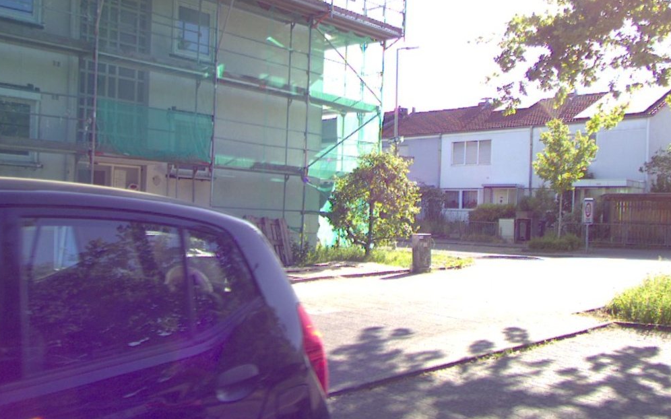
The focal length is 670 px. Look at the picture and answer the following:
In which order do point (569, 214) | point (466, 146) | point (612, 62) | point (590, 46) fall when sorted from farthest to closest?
point (466, 146) → point (569, 214) → point (612, 62) → point (590, 46)

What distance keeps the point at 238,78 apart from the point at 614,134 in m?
25.9

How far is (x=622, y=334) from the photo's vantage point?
27.6 feet

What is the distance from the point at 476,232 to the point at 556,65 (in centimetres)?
2155

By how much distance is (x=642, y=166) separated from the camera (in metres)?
35.0

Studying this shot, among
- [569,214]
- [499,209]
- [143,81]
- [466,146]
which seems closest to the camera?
[143,81]

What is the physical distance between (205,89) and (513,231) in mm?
20170

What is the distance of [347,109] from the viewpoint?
18801mm

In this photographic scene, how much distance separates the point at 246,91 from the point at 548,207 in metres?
20.7

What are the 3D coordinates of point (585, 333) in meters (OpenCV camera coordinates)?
(2.95, 1.43, 8.43)

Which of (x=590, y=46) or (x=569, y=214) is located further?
(x=569, y=214)

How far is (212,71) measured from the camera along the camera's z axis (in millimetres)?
15215

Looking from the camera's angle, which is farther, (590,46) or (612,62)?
(612,62)

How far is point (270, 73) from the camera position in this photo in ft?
58.8

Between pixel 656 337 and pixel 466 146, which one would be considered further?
pixel 466 146

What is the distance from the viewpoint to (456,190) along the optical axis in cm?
4279

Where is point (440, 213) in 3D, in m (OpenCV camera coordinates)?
(5.82, 0.22, 38.97)

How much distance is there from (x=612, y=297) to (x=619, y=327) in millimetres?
1924

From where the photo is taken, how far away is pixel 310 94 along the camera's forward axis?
700 inches

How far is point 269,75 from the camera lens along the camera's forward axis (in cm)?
1792

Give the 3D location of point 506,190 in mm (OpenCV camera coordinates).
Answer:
(9813, -1081, 40441)

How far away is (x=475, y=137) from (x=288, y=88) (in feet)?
86.1

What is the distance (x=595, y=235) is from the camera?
30789mm
